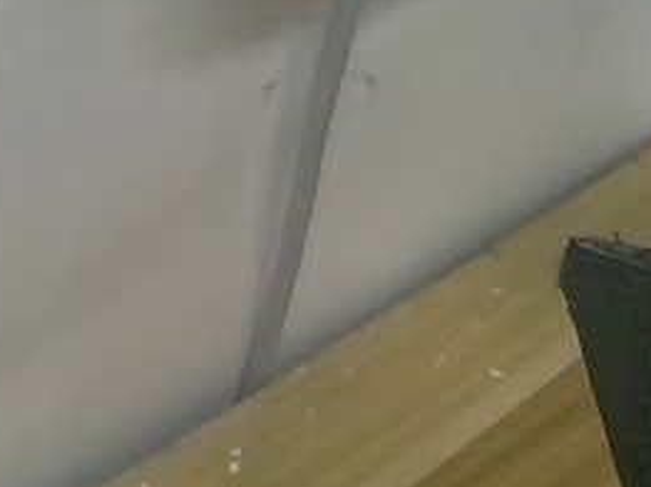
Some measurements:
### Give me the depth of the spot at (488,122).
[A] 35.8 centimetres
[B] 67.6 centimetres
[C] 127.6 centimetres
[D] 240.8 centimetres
[A] 35.8 centimetres

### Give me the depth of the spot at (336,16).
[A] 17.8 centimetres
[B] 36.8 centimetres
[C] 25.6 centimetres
[C] 25.6 centimetres

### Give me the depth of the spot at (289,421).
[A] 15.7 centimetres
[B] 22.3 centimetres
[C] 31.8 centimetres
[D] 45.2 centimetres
[C] 31.8 centimetres

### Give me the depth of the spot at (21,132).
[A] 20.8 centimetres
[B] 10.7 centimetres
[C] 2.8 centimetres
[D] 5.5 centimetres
[A] 20.8 centimetres

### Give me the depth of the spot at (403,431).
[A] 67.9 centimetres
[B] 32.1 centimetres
[B] 32.1 centimetres

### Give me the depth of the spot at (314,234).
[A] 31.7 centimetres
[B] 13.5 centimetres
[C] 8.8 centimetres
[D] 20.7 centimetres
[A] 31.7 centimetres

